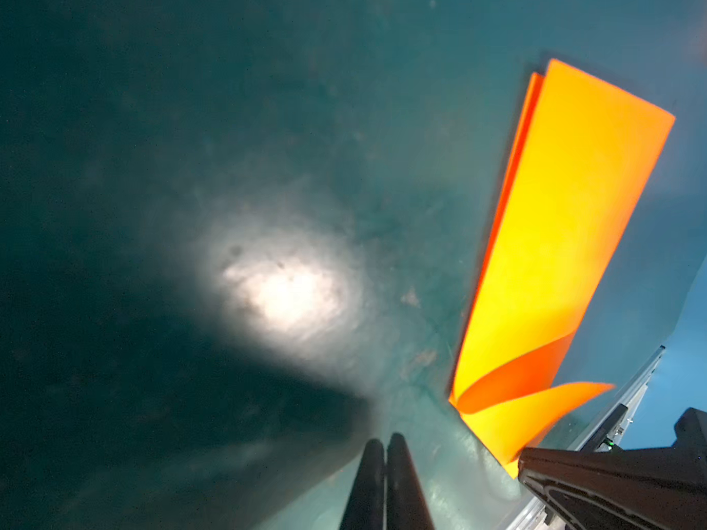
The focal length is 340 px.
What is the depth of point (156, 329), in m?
0.05
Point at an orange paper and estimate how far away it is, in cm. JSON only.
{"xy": [592, 134], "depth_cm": 11.8}
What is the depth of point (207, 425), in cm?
6.4
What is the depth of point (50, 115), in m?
0.04
